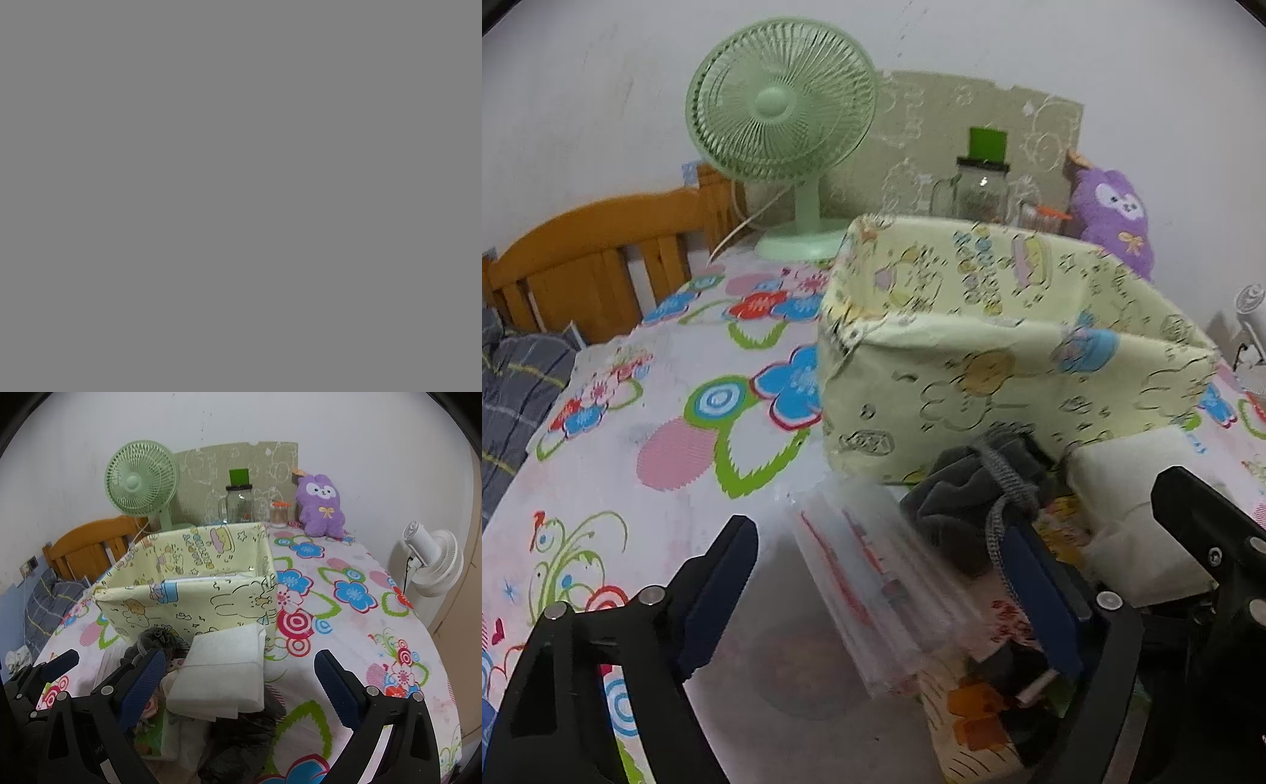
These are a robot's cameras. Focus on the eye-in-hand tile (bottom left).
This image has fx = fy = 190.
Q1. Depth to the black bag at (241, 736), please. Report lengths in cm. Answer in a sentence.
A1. Measured from the camera, the black bag at (241, 736) is 10.7 centimetres away.

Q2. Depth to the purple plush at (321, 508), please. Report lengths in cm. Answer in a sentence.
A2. Measured from the camera, the purple plush at (321, 508) is 41.8 centimetres away.

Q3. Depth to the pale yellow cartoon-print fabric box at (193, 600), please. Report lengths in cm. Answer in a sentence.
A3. Measured from the camera, the pale yellow cartoon-print fabric box at (193, 600) is 15.3 centimetres away.

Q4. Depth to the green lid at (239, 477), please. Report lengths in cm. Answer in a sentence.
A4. Measured from the camera, the green lid at (239, 477) is 39.7 centimetres away.

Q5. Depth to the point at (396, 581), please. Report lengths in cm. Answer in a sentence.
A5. Measured from the camera, the point at (396, 581) is 64.7 centimetres away.

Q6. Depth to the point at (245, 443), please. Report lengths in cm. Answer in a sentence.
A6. Measured from the camera, the point at (245, 443) is 42.6 centimetres away.

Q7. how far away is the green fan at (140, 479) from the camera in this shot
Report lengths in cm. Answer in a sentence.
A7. By my estimate, the green fan at (140, 479) is 32.2 centimetres from the camera.

